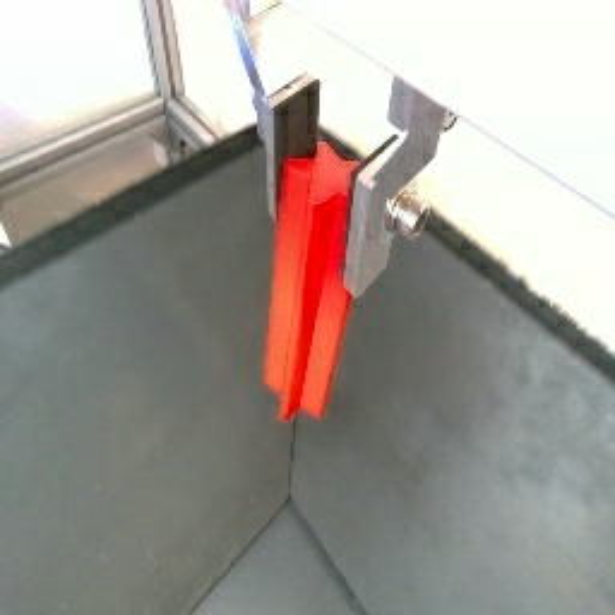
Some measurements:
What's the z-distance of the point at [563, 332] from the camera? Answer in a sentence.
That's 24.3 centimetres.
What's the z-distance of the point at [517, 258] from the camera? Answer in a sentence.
That's 34.1 centimetres.
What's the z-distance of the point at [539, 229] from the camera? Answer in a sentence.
That's 31.9 centimetres.
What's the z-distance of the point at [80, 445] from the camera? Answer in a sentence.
That's 23.7 centimetres.
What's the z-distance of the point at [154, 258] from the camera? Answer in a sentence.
That's 26.1 centimetres.
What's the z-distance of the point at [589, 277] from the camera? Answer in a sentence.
That's 30.4 centimetres.
